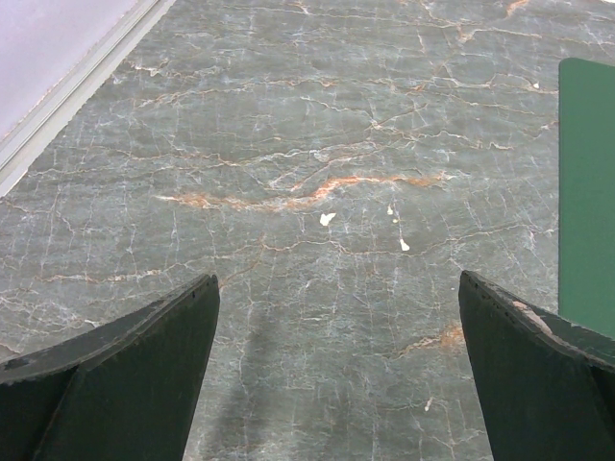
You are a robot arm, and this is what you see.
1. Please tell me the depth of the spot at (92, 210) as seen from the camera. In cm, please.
25.0 cm
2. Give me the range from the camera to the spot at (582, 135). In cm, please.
27.8 cm
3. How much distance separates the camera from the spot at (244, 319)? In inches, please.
8.4 in
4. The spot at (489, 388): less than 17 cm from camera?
yes
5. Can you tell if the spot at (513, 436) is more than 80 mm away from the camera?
yes
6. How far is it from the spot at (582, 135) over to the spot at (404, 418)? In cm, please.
23.4 cm
